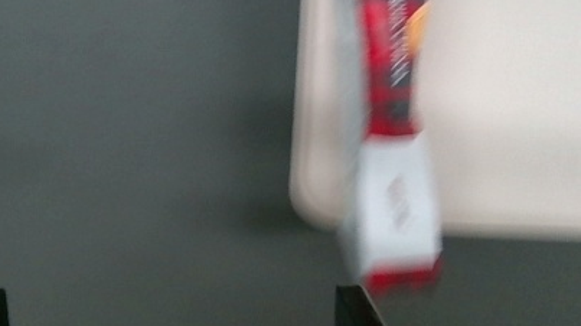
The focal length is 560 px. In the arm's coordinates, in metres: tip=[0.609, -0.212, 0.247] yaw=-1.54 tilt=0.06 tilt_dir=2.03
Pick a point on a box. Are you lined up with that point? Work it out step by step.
Box: at (392, 74)
Going straight down, the gripper lands at: (208, 116)
Error right in the image: about 0.104 m
Error up in the image: about 0.043 m
Image right, in the arm's axes = (cos(yaw), sin(yaw)) = (cos(-1.54), sin(-1.54)) = (0.031, -1.000)
Image up, in the arm's axes = (-sin(yaw), cos(yaw)) = (1.000, 0.031)
Move = error right * image right + error up * image up = 0.104 * (0.031, -1.000) + 0.043 * (1.000, 0.031) = (0.046, -0.103) m
Goal = tip + move = (0.609, -0.212) + (0.046, -0.103) = (0.655, -0.315) m
Distance to move = sqrt(0.046^2 + (-0.103)^2) = 0.113 m
Lined up (within 0.02 m)? 0.113 >= 0.02, so no
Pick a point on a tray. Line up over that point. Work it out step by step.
Tray: at (551, 45)
Going straight down, the gripper lands at: (208, 116)
Error right in the image: about 0.243 m
Error up in the image: about 0.051 m
Image right, in the arm's axes = (cos(yaw), sin(yaw)) = (cos(-1.54), sin(-1.54)) = (0.031, -1.000)
Image up, in the arm's axes = (-sin(yaw), cos(yaw)) = (1.000, 0.031)
Move = error right * image right + error up * image up = 0.243 * (0.031, -1.000) + 0.051 * (1.000, 0.031) = (0.059, -0.241) m
Goal = tip + move = (0.609, -0.212) + (0.059, -0.241) = (0.668, -0.453) m
Distance to move = sqrt(0.059^2 + (-0.241)^2) = 0.248 m
Lined up before moving (within 0.02 m)? 0.248 >= 0.02, so no
